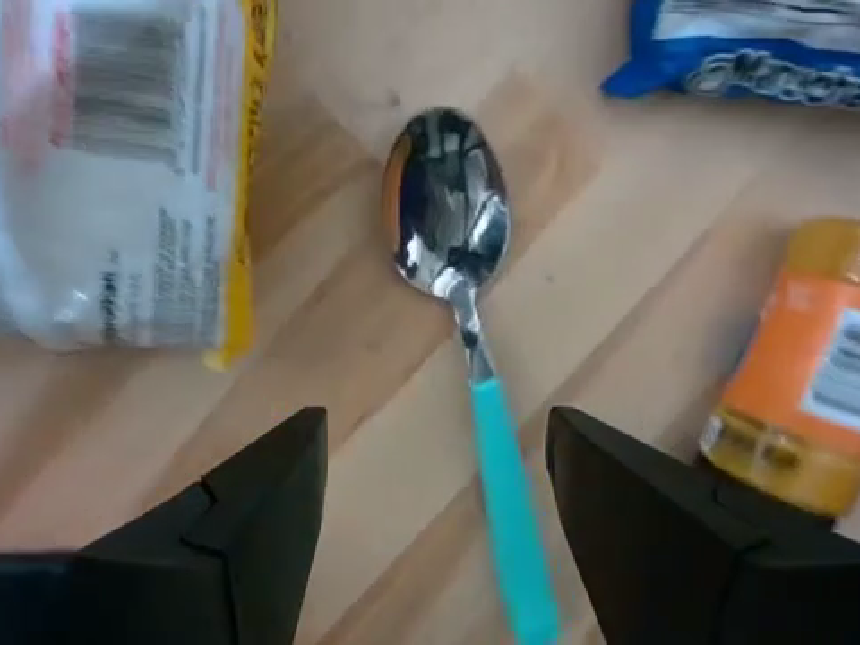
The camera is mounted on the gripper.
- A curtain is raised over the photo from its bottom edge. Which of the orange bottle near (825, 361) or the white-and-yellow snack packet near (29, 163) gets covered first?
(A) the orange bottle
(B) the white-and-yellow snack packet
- A
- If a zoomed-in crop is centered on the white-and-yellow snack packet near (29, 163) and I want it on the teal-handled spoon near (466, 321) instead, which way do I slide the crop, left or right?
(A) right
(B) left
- A
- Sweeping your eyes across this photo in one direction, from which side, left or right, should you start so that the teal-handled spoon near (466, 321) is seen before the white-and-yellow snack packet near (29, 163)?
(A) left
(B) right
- B
